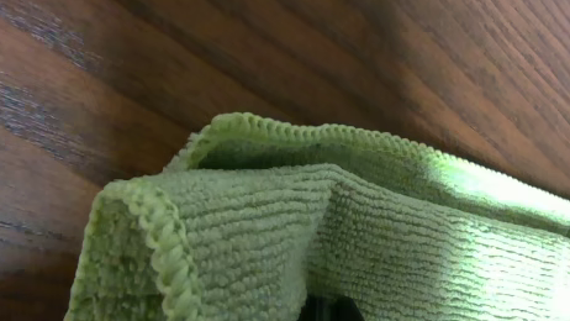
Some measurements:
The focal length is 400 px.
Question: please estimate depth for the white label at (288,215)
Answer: I can't find the white label in this picture.

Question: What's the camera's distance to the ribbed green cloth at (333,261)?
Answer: 95 mm

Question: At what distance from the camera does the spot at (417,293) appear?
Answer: 105 mm

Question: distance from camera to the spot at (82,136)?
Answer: 78 mm

